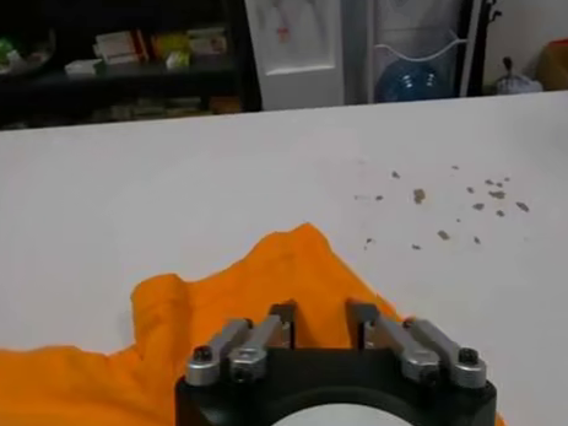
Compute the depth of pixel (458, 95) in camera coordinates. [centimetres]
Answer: 145.9 centimetres.
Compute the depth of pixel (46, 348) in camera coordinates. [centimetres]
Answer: 23.1 centimetres.
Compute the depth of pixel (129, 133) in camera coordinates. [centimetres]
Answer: 43.4 centimetres.
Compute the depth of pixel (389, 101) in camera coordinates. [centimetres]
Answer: 149.9 centimetres.
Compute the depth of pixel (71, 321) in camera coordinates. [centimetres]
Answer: 25.1 centimetres.
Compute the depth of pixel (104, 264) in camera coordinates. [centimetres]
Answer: 28.6 centimetres.
